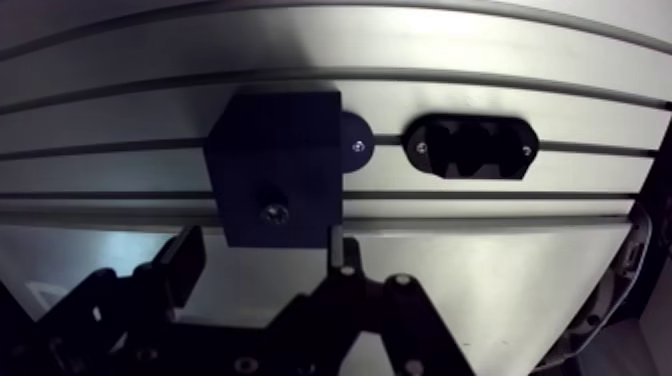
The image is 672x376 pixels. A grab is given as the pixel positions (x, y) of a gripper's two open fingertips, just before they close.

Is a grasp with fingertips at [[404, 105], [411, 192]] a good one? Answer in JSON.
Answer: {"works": false, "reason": "slips"}

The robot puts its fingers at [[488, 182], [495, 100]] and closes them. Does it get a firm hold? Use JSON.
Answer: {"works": true}

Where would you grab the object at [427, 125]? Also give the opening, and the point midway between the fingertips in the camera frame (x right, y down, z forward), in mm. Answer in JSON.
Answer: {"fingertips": [[467, 97], [492, 185]], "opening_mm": 80, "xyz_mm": [106, -38, 257]}

